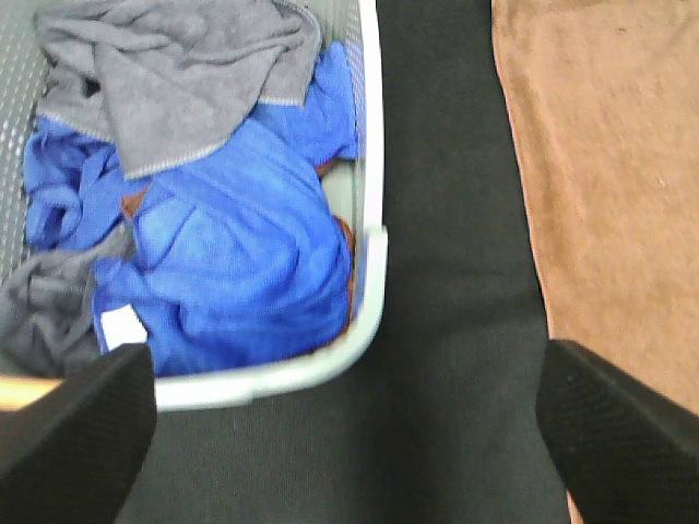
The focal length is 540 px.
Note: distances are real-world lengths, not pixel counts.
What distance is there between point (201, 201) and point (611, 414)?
14.36 inches

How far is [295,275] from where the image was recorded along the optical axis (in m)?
0.40

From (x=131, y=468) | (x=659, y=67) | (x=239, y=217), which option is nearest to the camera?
(x=131, y=468)

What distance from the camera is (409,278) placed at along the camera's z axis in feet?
1.54

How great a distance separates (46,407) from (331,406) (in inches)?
14.27

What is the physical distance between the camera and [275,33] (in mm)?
477

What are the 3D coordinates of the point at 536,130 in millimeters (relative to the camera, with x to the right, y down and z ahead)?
(182, -104, 522)

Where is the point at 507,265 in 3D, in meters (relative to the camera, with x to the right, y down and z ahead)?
(0.140, 0.024, 0.474)

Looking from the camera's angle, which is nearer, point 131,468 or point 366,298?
point 131,468

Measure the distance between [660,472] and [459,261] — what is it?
0.40 metres

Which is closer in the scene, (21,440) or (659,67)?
(21,440)

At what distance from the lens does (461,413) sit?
43.2cm

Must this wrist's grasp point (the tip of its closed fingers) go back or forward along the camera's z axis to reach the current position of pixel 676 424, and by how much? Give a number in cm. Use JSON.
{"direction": "back", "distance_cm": 3.7}

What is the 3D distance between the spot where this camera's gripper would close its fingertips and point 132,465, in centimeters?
4.7

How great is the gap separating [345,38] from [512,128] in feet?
0.60

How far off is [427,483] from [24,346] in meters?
0.31

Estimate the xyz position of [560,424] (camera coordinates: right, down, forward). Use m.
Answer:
(0.044, 0.038, 0.111)

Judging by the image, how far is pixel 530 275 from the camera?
472 millimetres

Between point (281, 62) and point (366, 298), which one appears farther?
point (281, 62)

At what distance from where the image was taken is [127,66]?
1.457ft

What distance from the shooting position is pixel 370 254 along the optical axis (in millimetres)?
275

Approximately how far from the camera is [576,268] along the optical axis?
474 mm

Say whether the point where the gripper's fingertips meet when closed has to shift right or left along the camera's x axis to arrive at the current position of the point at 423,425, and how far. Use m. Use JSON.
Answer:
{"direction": "right", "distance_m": 0.060}

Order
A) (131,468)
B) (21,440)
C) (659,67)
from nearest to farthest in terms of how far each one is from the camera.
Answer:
(21,440)
(131,468)
(659,67)

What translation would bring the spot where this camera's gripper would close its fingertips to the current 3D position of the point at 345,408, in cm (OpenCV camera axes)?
(-0.1, 10.5, 31.1)

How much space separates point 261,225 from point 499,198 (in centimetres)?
22.5

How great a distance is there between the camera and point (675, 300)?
466mm
